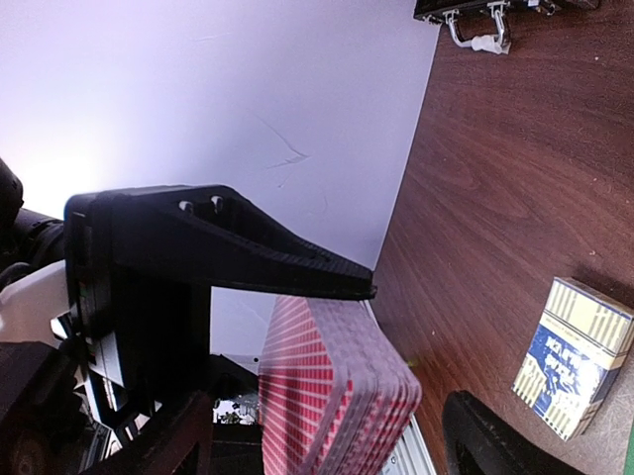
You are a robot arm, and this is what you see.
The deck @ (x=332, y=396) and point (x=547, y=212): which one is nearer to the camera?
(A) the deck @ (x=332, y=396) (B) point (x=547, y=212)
(A)
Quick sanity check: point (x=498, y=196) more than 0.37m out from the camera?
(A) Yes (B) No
(B)
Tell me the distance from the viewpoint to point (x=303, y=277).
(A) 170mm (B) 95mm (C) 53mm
(B)
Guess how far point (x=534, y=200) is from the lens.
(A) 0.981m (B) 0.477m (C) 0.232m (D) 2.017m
(C)
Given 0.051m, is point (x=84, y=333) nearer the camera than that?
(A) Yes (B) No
(B)
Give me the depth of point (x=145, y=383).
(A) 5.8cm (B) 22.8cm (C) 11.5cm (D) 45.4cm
(C)
